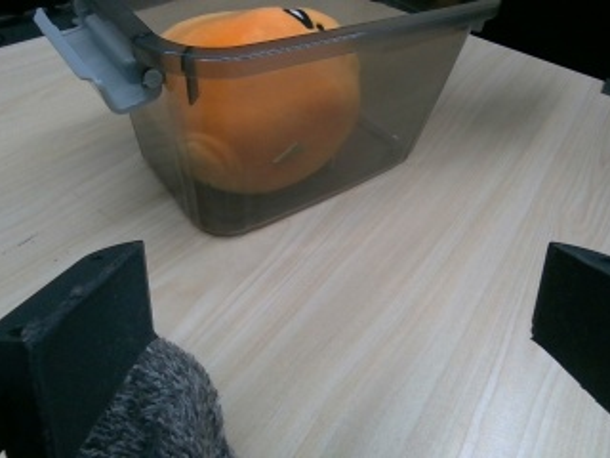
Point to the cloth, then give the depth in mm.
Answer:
(153,405), 138 mm

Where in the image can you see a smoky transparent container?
(283, 123)

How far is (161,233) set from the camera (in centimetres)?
26.6

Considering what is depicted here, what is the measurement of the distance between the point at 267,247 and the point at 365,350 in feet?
0.293

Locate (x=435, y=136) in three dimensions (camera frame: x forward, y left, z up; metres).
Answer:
(0.377, -0.119, 0.084)

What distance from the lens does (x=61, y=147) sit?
31.5cm

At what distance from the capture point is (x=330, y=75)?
0.216 m

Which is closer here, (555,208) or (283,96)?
(283,96)

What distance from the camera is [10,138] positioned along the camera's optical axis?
317mm

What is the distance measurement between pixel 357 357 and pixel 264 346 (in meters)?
0.050

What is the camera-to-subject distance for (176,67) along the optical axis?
0.542 feet

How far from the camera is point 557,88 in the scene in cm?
47.3

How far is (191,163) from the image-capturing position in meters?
0.224

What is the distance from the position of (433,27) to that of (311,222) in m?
0.139

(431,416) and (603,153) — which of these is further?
(603,153)

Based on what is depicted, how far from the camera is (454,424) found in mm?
201

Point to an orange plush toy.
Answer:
(258,105)

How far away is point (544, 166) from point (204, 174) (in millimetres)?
299

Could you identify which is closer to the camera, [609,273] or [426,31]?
[609,273]

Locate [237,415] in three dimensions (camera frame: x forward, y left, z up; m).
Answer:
(0.194, 0.032, -0.088)
